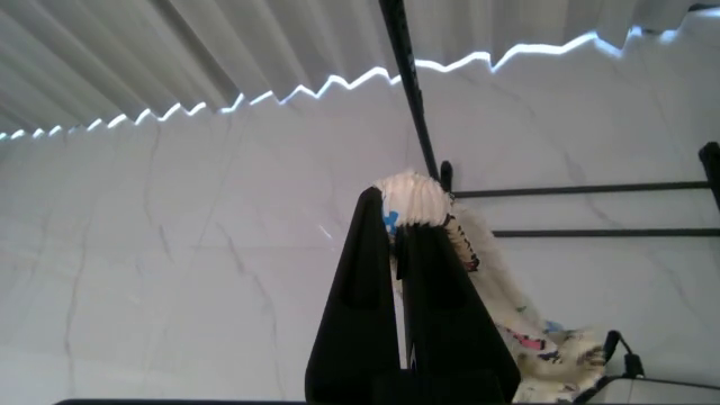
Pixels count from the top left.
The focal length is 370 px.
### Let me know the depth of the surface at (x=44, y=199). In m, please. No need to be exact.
Looking through the camera, the surface at (x=44, y=199) is about 1.77 m away.

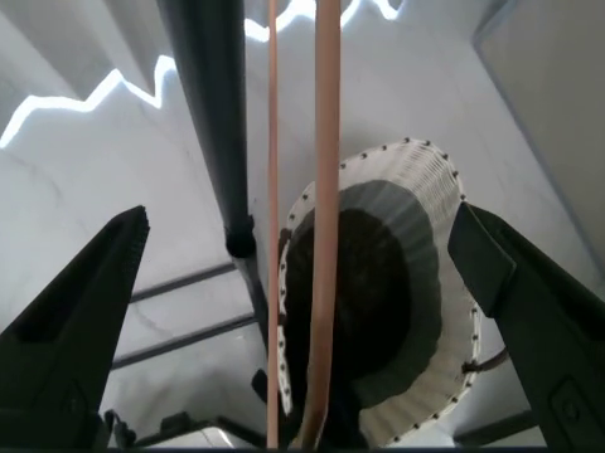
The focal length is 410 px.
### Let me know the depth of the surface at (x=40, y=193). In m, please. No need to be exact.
Looking through the camera, the surface at (x=40, y=193) is about 1.03 m away.

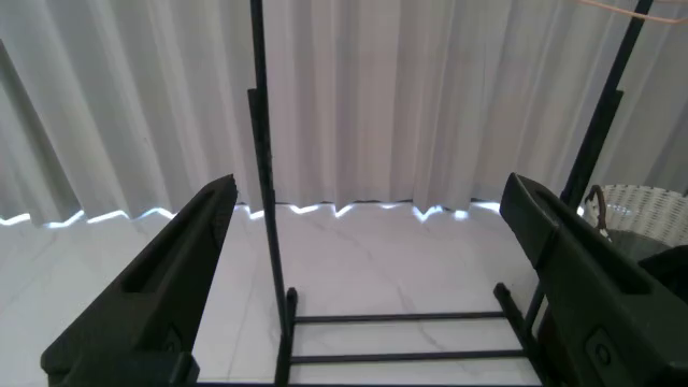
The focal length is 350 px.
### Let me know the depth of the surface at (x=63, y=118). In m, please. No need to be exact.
Looking through the camera, the surface at (x=63, y=118) is about 1.32 m away.

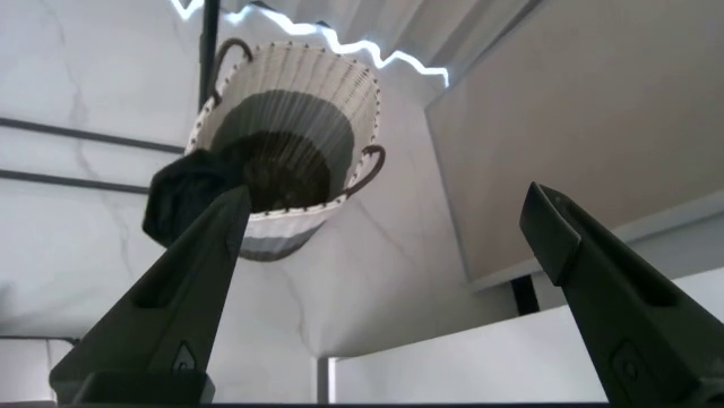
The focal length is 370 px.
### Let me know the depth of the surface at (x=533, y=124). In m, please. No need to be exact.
Looking through the camera, the surface at (x=533, y=124) is about 1.16 m away.

